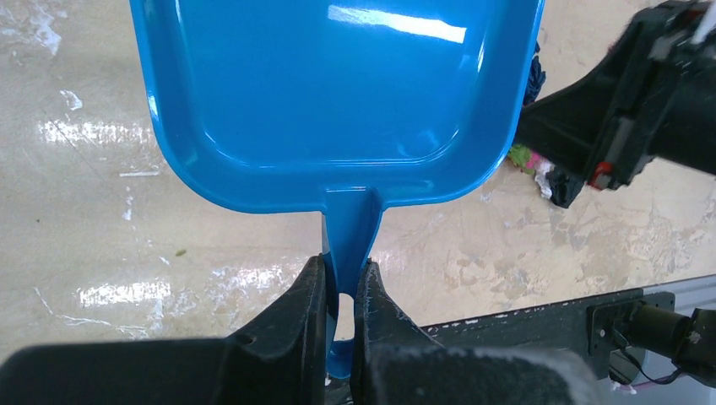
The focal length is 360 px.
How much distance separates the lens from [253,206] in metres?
0.112

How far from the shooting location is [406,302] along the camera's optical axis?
1.254 ft

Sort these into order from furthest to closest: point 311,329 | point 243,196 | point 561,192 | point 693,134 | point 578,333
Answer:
point 578,333 > point 561,192 > point 693,134 > point 243,196 > point 311,329

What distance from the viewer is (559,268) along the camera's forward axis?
1.561 feet

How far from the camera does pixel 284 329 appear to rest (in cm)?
8.0

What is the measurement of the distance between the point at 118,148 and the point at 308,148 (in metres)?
0.211

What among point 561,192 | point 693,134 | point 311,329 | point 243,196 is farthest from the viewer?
point 561,192

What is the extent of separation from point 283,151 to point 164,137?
0.131 ft

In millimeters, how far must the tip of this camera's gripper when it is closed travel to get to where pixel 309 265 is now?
20

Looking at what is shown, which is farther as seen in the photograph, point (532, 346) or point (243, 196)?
point (532, 346)

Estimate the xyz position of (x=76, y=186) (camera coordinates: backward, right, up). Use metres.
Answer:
(-0.258, -0.207, 0.014)

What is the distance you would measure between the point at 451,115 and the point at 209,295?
25.6cm

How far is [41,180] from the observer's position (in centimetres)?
25.0

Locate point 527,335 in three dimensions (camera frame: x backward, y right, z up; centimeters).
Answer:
(-45.7, 20.8, -16.5)

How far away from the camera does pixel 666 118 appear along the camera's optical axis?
192 mm

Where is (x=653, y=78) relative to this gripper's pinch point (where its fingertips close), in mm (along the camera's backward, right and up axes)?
(-41, 161, 92)

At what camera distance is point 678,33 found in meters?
0.174

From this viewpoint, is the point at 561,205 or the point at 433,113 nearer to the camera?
the point at 433,113

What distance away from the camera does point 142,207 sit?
0.906 ft

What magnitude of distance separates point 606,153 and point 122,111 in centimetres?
33.1

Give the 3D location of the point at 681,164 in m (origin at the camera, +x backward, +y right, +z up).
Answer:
(-0.199, 0.177, 0.023)

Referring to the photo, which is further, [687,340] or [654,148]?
[687,340]

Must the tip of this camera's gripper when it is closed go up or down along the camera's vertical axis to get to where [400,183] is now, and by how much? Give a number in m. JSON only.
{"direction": "up", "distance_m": 0.032}

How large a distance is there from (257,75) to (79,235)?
233mm

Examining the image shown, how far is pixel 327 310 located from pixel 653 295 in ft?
2.097

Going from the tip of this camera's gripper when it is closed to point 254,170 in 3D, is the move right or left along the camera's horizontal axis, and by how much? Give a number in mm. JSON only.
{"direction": "left", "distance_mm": 31}

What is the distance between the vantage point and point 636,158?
20.4 cm
